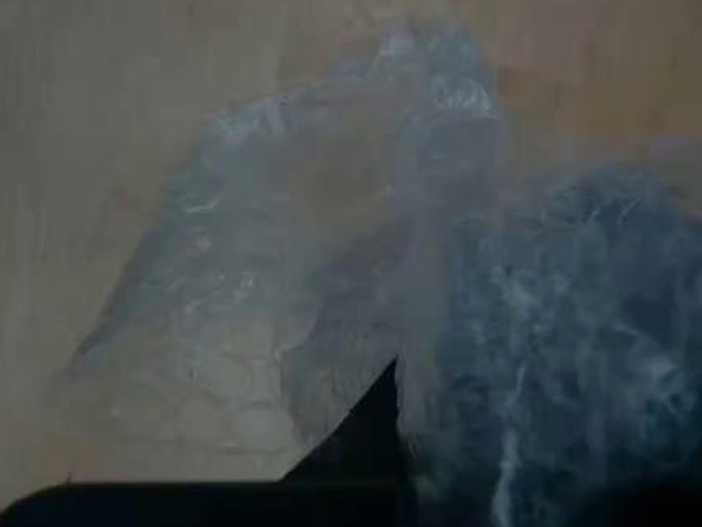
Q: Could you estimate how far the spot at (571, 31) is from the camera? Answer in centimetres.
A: 22.3
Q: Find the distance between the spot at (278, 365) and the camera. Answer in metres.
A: 0.237
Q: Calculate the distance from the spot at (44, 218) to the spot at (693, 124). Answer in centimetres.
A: 28.6
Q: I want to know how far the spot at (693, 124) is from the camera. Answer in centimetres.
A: 23.0
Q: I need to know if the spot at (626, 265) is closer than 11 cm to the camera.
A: no
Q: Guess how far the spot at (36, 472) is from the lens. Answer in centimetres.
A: 23.8
